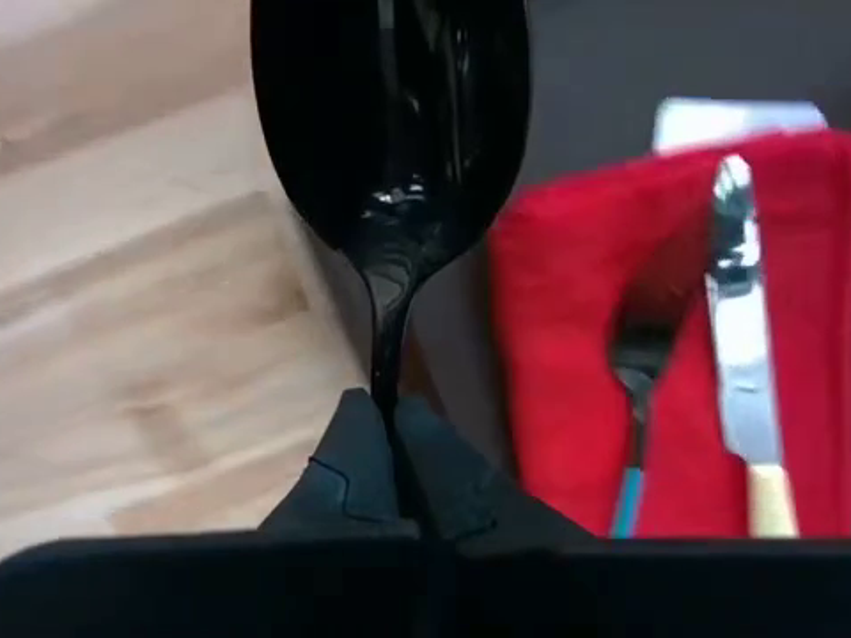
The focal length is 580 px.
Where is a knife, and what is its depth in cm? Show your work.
Pixel: (734, 280)
Opposite edges: (715, 351), (768, 345)
Size in pixels = √((768 − 715)² + (351 − 345)²) = 53 px
Real size ≈ 1.9 cm
Depth = focal length × real size / size in pixels = 580 × 1.9 / 53 = 20.8 cm
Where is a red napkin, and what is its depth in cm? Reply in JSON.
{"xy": [600, 233], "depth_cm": 18.7}
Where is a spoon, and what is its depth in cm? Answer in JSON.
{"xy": [390, 77], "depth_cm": 8.5}
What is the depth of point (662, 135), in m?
0.193
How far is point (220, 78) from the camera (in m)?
0.184
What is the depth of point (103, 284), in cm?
19.5
